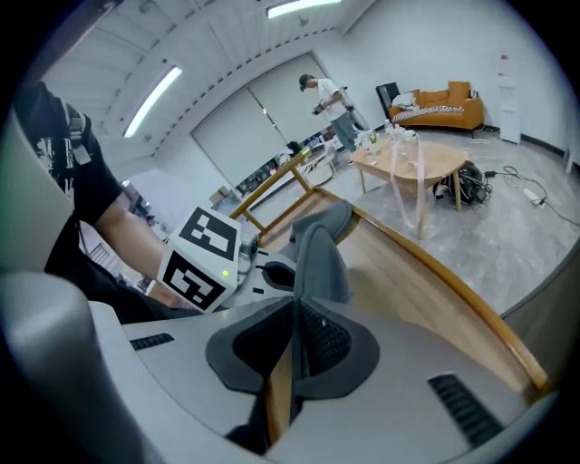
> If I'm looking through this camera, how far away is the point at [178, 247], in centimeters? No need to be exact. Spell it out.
eight centimetres
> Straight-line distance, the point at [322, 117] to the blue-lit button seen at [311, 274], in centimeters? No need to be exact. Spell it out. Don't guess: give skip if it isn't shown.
skip
